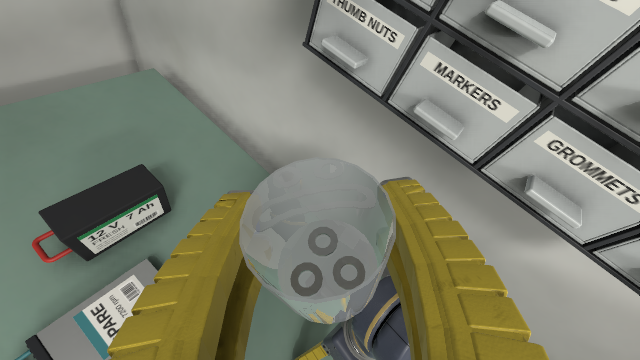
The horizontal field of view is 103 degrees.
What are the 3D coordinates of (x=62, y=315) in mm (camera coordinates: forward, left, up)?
(389, 393, -207)

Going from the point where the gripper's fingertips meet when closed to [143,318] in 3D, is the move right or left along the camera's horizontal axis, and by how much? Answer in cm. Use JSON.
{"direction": "left", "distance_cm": 5.0}

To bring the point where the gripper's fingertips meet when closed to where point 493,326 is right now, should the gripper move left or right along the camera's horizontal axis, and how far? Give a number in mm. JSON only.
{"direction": "right", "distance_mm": 39}

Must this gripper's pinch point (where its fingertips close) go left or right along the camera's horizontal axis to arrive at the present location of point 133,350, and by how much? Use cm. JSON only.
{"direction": "left", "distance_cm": 4.7}

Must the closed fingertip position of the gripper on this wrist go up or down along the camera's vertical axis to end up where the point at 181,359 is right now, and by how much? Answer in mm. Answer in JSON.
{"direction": "down", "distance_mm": 19}

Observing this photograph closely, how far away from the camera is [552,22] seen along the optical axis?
14.8cm

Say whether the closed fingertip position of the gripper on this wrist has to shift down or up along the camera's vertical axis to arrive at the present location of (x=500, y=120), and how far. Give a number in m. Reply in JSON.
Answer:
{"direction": "up", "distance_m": 0.068}

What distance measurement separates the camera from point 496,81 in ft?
0.59

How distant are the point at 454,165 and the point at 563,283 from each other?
22.5 centimetres

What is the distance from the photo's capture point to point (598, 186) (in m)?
0.17

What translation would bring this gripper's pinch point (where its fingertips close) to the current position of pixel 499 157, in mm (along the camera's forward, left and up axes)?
(58, -142, 42)

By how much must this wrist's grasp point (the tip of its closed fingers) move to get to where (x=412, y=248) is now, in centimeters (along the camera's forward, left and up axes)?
(-5.7, -3.1, 0.1)

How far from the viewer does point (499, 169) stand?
0.681ft

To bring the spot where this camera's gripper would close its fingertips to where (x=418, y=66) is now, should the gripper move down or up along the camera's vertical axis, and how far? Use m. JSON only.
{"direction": "up", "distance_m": 0.115}

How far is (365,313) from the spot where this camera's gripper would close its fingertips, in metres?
0.18

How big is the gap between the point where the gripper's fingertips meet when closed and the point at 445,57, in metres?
0.15

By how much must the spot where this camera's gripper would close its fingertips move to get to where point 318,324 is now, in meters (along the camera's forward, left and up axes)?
(0.339, 0.004, -0.250)

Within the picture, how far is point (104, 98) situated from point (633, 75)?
87.9 centimetres

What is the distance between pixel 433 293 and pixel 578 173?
18.6cm

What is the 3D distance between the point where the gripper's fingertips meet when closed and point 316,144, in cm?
39.8
